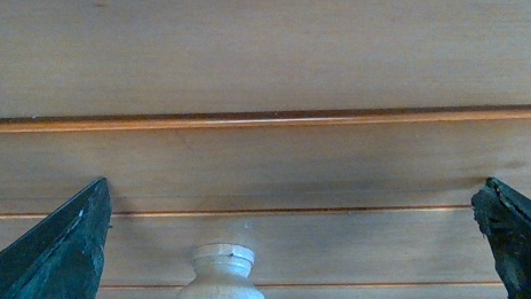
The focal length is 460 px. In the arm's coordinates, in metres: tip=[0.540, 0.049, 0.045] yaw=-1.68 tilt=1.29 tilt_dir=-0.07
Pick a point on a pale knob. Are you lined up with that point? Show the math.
Pale knob: at (222, 291)
Spot straight below the gripper: (284, 186)
Error right in the image ≈ -0.018 m
Error up in the image ≈ -0.009 m
Image right, in the arm's axes = (cos(yaw), sin(yaw)) = (cos(-1.68), sin(-1.68)) = (-0.109, -0.994)
Image up, in the arm's axes = (-sin(yaw), cos(yaw)) = (0.994, -0.109)
Move = error right × image right + error up × image up = -0.018 × (-0.109, -0.994) + (-0.009) × (0.994, -0.109) = (-0.007, 0.019) m
New position = tip + move = (0.540, 0.049) + (-0.007, 0.019) = (0.533, 0.068) m
Length of the move = √((-0.007)² + 0.019²) = 0.02025 m
Lined up (within 0.02 m)? 0.02025 ≥ 0.02, so no
